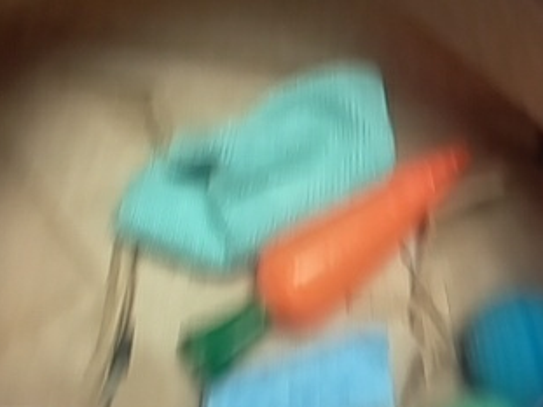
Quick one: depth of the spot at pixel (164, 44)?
223 mm
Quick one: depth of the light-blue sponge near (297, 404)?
180 mm
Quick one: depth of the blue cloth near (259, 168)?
197 mm
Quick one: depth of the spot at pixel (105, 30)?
217 mm
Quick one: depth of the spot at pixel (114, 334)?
190 mm
